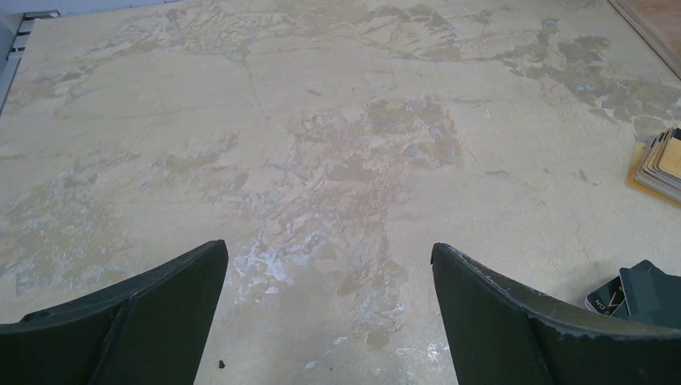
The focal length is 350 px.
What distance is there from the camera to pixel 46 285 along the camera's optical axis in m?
0.230

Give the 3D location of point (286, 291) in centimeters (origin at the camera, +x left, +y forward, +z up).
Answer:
(3.9, 22.8, -6.4)

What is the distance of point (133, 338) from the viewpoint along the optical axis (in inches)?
3.27

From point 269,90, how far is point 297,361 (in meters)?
0.235

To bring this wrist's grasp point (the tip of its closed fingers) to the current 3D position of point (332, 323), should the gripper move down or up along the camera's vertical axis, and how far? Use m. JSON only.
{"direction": "down", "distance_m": 0.057}

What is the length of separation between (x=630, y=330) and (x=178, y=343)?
114mm

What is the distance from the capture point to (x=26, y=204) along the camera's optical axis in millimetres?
262

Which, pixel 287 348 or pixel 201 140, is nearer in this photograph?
pixel 287 348

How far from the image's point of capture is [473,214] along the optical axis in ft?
0.843

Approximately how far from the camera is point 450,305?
12.2 cm

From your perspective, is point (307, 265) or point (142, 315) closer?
point (142, 315)

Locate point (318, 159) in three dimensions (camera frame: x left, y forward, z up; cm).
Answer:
(2.2, 28.3, 3.0)

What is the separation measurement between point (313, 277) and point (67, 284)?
0.167 meters

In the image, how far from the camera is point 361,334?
0.703ft

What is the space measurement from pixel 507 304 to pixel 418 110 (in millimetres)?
251

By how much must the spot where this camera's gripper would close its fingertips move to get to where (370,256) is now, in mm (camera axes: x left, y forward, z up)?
(-25, 92, -18)

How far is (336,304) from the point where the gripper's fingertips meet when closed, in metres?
0.089

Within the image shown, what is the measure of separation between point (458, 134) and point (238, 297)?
218 millimetres

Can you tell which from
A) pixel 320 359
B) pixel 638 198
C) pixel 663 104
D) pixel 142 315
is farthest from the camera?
pixel 663 104

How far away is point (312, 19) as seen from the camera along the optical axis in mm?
381

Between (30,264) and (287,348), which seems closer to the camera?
(287,348)

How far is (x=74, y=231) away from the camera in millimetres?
250

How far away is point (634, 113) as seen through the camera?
0.308 meters

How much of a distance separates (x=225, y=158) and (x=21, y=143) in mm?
180

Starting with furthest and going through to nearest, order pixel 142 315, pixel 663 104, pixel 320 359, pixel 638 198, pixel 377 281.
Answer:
pixel 663 104, pixel 638 198, pixel 377 281, pixel 320 359, pixel 142 315

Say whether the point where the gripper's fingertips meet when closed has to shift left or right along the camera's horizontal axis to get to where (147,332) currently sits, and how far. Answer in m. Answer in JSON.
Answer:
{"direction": "left", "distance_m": 0.044}

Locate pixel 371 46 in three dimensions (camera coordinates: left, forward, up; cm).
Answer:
(-2.7, 35.7, 15.5)
